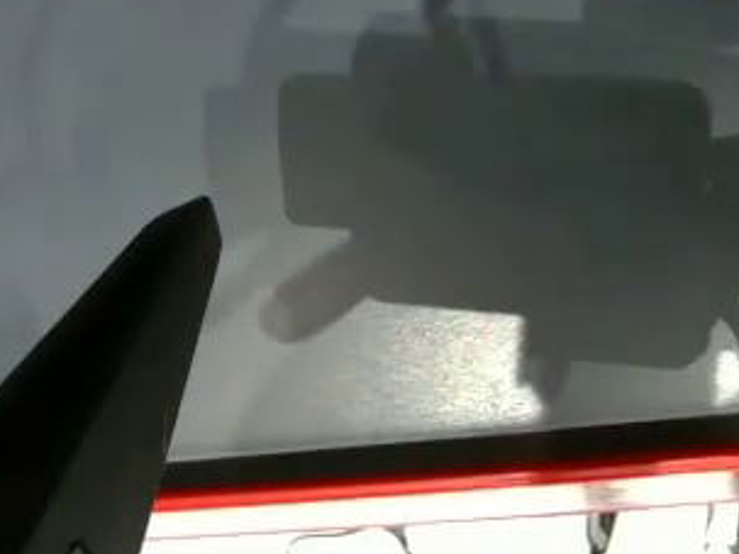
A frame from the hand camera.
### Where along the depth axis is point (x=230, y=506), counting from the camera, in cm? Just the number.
20.7

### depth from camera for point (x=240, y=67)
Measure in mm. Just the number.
174

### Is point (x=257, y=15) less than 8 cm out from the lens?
nope

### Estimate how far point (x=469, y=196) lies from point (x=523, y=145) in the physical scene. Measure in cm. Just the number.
1.6

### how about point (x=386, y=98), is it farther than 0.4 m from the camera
nope

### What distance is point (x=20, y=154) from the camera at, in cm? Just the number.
19.4

